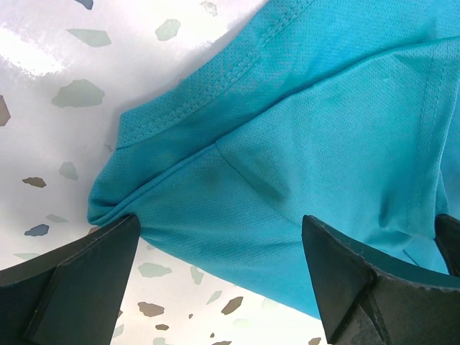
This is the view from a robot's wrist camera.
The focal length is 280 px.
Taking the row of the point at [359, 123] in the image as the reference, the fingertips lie below it.
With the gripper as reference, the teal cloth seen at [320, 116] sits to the right.
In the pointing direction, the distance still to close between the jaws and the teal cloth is 4.8 cm.
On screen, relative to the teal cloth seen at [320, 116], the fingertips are lower.
